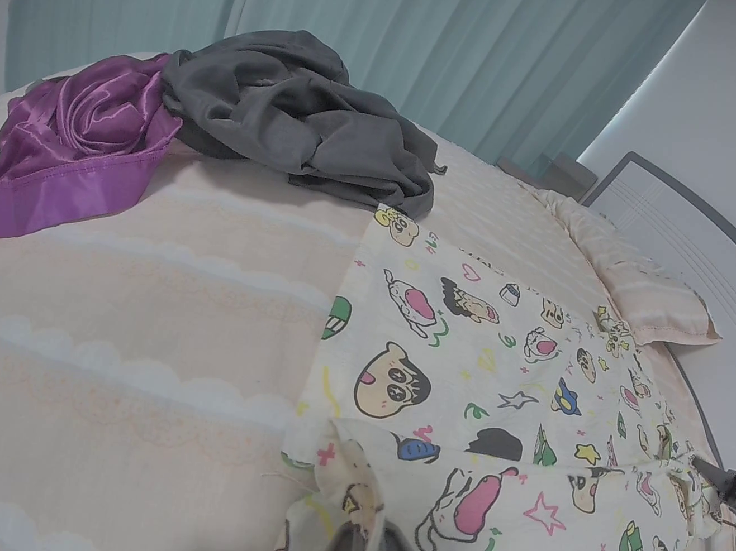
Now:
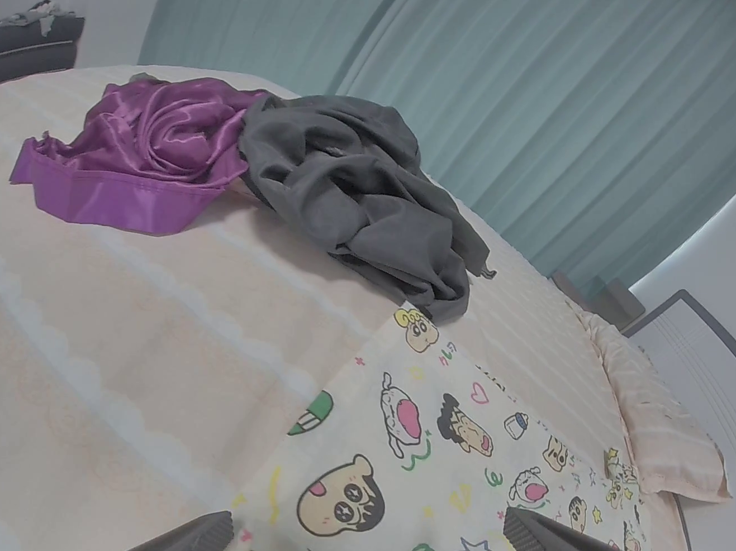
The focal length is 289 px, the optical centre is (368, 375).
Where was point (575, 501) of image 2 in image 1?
[580, 352]
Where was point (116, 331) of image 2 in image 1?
[117, 304]
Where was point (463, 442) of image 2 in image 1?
[472, 315]
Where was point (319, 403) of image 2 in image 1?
[339, 307]
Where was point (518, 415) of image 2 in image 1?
[509, 286]
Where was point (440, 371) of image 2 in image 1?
[431, 259]
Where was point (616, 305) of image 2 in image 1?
[567, 178]
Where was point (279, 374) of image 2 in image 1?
[291, 293]
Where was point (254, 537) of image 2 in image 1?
[331, 436]
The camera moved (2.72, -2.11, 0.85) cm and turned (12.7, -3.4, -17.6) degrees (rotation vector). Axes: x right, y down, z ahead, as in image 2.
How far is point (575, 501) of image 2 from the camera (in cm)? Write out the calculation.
Match in image 1: (580, 352)
Lens distortion: too large to triangulate
Depth by eye ≈ 25.8 cm
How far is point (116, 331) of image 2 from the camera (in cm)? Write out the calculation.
Match in image 1: (117, 304)
Lens distortion: too large to triangulate
Depth by eye ≈ 12.3 cm
